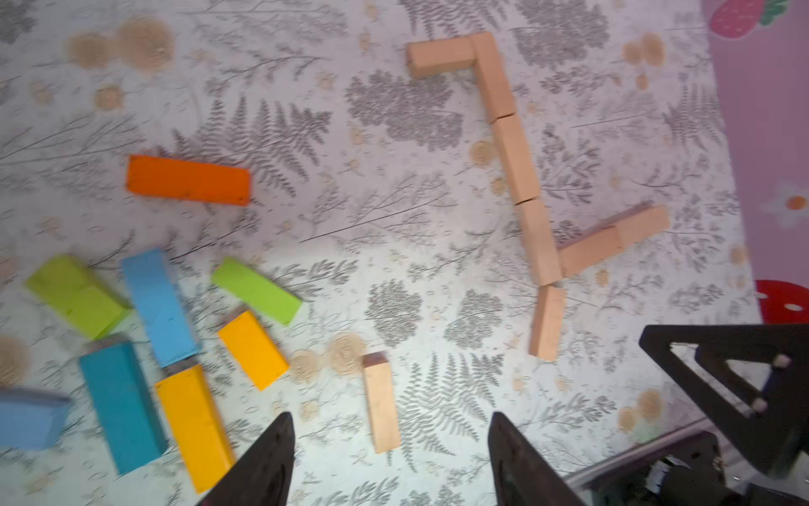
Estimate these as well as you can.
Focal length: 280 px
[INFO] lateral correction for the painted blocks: left by 18.8 centimeters
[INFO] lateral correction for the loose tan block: left by 1.1 centimeters
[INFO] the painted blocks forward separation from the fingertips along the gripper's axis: 12.1 centimeters
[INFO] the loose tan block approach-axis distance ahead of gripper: 11.6 centimeters
